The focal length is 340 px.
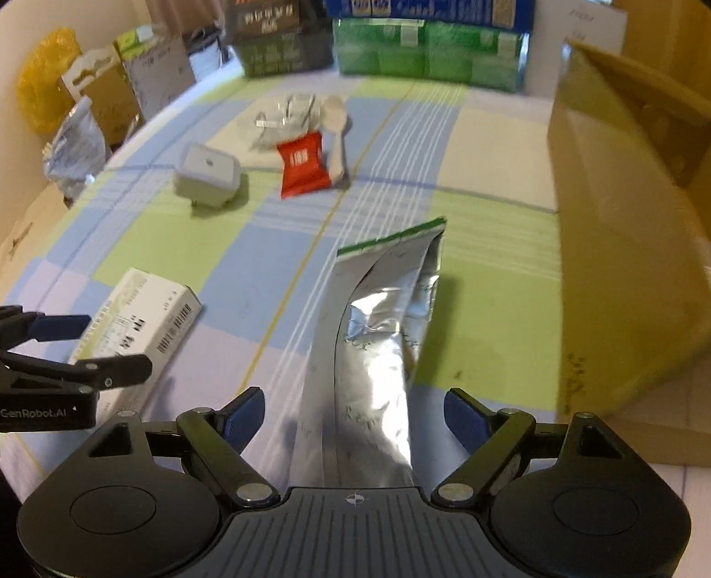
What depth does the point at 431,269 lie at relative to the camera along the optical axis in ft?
0.462

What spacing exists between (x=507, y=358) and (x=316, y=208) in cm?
18.6

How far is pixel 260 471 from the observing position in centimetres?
15.9

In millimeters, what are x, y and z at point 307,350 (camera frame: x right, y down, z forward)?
(-29, 37, 201)

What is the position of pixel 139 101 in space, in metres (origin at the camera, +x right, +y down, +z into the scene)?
(-0.720, -0.645, 0.863)

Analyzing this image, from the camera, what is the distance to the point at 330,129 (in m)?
0.343

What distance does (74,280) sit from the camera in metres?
0.266

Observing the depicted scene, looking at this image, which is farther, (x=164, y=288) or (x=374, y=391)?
(x=164, y=288)

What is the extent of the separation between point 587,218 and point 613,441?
157 millimetres

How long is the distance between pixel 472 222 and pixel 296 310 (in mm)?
147

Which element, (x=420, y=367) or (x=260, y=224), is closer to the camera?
(x=420, y=367)

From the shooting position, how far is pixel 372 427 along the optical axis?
4.47 inches

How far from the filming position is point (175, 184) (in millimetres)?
260

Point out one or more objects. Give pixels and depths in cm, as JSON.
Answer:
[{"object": "white plastic spoon", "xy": [336, 131], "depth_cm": 33.5}, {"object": "brown cardboard box", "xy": [631, 278], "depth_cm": 10.7}, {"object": "silver foil pouch", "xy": [379, 342], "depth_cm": 13.1}]

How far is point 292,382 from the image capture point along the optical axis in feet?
0.622

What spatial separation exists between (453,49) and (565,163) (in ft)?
0.837

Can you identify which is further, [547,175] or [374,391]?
[547,175]

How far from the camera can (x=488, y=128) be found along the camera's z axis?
333 mm
